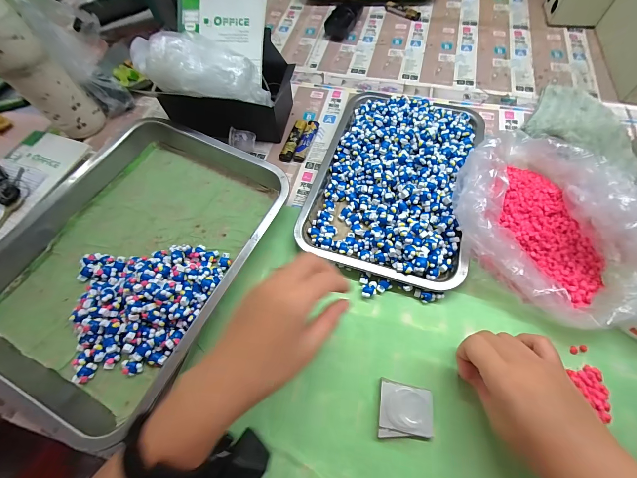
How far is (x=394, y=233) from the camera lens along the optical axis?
34.1 centimetres

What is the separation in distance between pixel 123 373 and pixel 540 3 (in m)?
0.974

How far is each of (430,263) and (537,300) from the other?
0.112 meters

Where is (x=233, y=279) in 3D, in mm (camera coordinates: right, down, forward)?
(-96, 46, 316)

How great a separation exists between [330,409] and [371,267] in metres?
0.155

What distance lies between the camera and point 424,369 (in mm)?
292

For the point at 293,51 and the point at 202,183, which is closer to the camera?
the point at 202,183

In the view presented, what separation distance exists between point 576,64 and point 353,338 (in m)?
0.620

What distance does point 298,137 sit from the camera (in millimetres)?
448

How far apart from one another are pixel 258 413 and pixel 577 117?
1.952 ft

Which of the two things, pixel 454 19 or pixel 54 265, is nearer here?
pixel 54 265

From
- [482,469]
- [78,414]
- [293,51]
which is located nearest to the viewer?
[482,469]

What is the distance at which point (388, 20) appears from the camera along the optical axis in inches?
23.53

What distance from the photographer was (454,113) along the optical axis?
1.433 feet

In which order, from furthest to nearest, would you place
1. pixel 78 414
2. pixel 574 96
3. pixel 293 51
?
pixel 293 51 → pixel 574 96 → pixel 78 414

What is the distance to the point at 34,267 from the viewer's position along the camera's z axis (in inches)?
14.27

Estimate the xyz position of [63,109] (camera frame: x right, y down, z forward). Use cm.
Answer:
(-37.1, -18.8, 40.8)

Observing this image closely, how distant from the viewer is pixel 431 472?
25.0cm

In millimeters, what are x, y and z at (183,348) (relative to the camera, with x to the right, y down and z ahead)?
(-137, 111, 284)

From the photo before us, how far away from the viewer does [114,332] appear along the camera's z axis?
1.016ft

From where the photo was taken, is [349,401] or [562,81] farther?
[562,81]

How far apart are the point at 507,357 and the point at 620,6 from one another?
68.5 cm

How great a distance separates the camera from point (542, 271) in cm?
31.2
